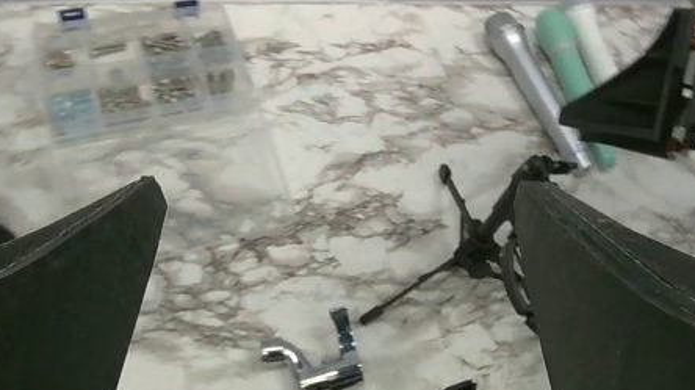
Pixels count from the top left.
Relative to the end effector, the black shock-mount tripod stand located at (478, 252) falls on the right.
Along where the gripper points, the separation between its tips and the black shock-mount tripod stand is 17.8 centimetres.
